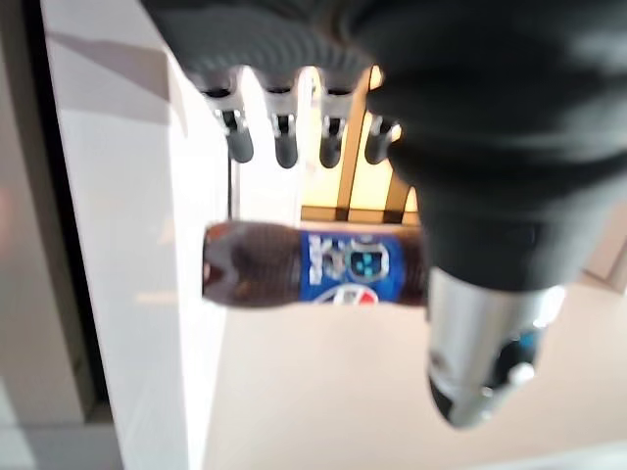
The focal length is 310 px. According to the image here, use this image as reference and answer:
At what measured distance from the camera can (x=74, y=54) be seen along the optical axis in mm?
117

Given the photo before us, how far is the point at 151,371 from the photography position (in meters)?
0.185

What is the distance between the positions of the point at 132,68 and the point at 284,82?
6.6 cm

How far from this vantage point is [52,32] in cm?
11.3

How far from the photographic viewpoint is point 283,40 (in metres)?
0.071

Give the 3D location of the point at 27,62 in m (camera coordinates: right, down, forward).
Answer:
(-0.125, -0.082, 0.129)

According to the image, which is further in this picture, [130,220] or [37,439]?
[37,439]

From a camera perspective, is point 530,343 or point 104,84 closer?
point 530,343

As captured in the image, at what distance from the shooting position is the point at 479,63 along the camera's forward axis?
4.7cm

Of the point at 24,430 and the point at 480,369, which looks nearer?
the point at 480,369

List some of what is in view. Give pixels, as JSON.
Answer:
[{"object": "cola bottle", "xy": [313, 278]}]

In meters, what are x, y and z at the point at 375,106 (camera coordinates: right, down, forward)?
(0.012, -0.032, 0.067)

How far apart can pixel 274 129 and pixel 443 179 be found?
0.360 feet

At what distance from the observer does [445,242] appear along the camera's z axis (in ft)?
0.236

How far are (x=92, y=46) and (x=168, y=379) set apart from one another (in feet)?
0.566

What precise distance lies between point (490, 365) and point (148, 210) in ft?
0.495

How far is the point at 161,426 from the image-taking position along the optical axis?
0.205 meters

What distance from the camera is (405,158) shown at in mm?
68
